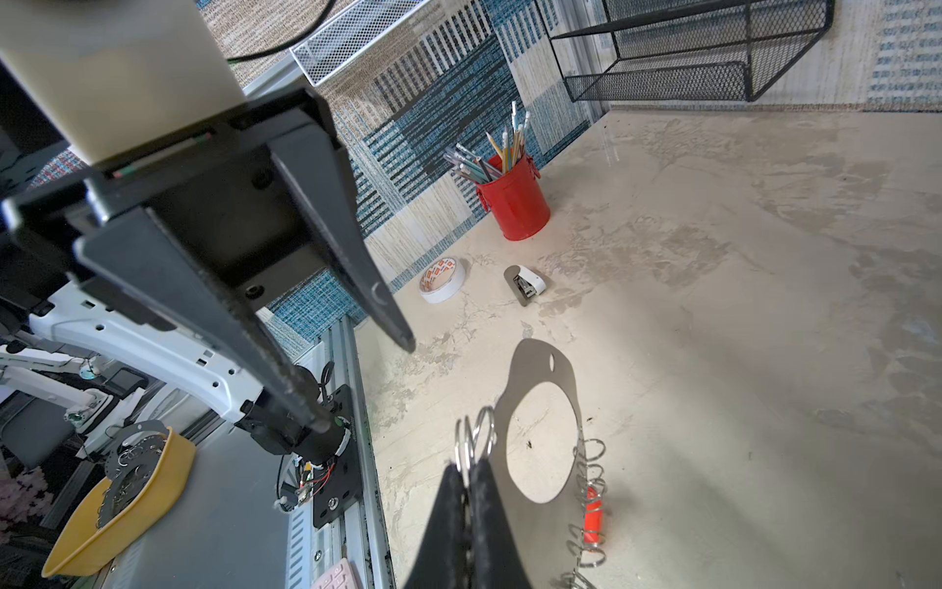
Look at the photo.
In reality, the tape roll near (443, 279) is 0.087 meters wide.
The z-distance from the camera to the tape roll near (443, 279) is 0.596 meters.
